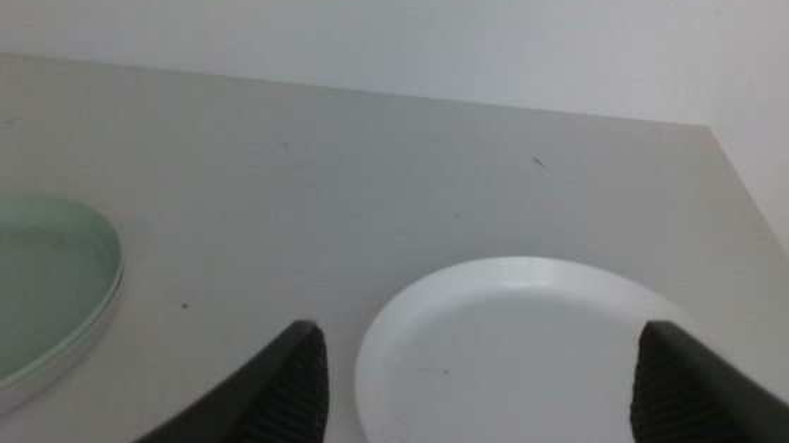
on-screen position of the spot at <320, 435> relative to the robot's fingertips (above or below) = below
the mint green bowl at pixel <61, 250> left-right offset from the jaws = 9.8 in left
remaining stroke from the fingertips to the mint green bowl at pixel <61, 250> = 10.1 in
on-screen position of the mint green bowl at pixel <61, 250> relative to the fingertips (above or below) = above
